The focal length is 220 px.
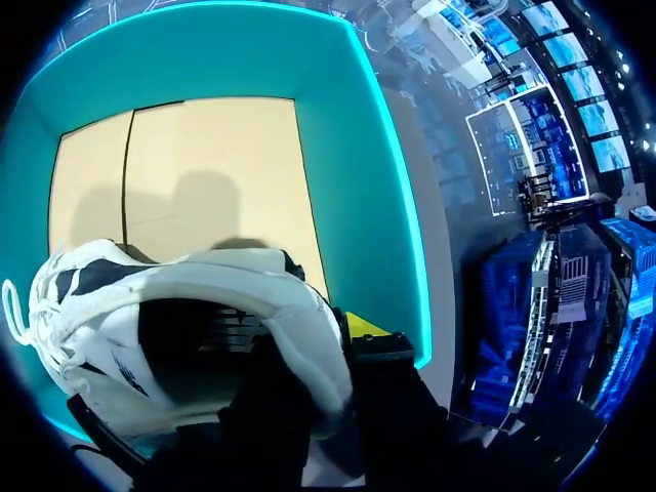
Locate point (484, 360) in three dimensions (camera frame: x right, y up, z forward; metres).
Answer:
(1.429, -1.168, 1.423)

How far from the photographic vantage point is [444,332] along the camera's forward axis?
35.5 centimetres

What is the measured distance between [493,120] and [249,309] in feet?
17.743

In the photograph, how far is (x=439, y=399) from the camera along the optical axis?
0.348 metres

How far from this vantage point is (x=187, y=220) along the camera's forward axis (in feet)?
0.586

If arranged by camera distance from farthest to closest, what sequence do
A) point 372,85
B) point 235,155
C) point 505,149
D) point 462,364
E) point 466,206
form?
point 505,149 → point 466,206 → point 462,364 → point 235,155 → point 372,85

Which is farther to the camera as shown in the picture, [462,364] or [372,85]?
[462,364]

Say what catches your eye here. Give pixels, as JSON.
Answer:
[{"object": "shoe", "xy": [186, 309]}]

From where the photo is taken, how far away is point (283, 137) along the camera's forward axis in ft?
0.771

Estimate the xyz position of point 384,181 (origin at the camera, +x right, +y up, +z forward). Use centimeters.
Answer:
(3.5, 3.6, 14.0)

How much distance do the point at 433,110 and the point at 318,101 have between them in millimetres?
2599

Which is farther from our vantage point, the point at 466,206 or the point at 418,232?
the point at 466,206

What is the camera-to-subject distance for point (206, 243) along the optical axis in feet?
0.613

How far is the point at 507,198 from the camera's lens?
9.299 ft

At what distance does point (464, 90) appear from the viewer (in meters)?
2.950

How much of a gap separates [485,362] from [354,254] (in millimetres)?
2212

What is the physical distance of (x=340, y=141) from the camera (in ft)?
0.574

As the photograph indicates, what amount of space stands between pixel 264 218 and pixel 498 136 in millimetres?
5012
